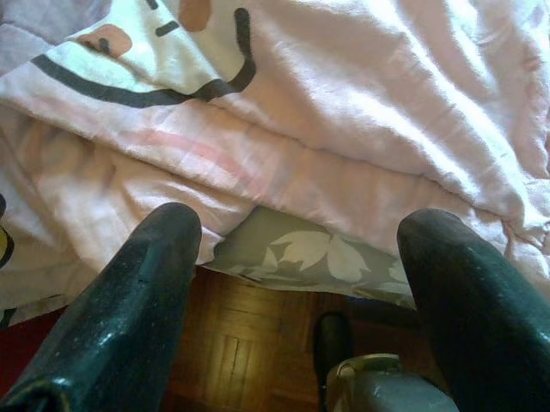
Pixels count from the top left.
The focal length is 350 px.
distance camera the surface at (9, 227)
Report lengths in centimeters. Roughly is fine.
I'd estimate 24 cm.
distance camera the surface at (192, 67)
Report lengths in centimeters. Roughly is fine.
I'd estimate 21 cm.
distance camera the wooden floor @ (233, 352)
Report lengths in centimeters. Roughly is fine.
I'd estimate 66 cm.
